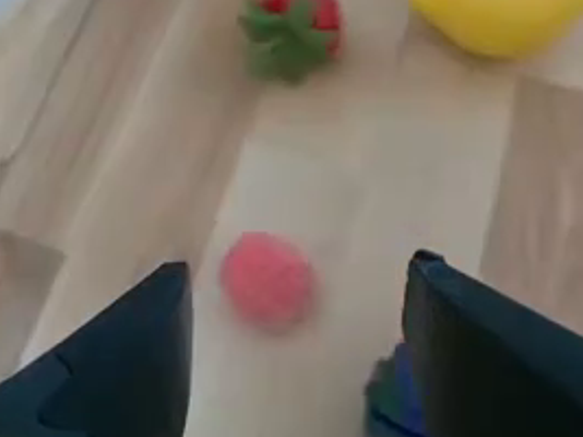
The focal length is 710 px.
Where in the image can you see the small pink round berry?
(267, 280)

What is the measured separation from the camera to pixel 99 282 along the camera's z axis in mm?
229

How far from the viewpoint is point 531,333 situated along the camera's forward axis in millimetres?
82

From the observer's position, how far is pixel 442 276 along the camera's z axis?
10.0 cm

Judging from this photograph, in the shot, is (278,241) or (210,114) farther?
(210,114)

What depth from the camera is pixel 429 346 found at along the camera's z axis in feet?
0.32

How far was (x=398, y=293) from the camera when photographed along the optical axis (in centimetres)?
23.4

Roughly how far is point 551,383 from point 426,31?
0.22 meters

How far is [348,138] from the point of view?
25.3cm

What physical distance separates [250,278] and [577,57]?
15.4 cm

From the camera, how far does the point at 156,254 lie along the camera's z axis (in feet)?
0.77

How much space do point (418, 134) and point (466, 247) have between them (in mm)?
44

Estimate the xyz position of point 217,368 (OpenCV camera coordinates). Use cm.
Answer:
(-2.4, 4.6, 22.2)

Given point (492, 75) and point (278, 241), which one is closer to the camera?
point (278, 241)

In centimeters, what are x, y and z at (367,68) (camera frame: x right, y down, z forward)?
(2.8, -5.6, 26.4)

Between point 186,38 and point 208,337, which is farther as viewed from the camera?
point 186,38

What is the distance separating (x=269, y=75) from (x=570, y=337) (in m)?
0.19

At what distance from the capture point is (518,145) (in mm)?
256
